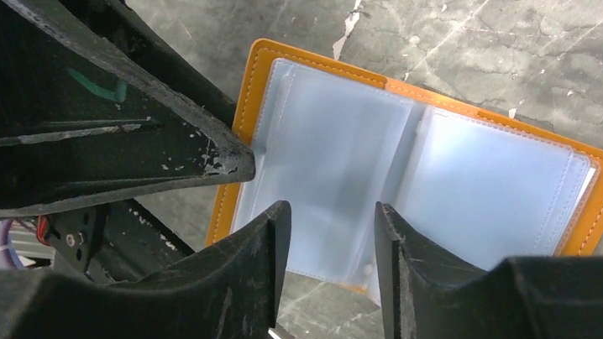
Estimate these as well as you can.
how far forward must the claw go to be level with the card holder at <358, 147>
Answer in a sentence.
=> The card holder at <358, 147> lies ahead of the gripper tips, along the gripper axis, by 3.0 cm.
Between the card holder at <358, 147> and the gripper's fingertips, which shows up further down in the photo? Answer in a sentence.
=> The gripper's fingertips are further down in the photo.
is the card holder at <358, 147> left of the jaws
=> no
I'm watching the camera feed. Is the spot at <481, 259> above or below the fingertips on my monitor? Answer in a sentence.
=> The spot at <481, 259> appears below the fingertips in the picture.
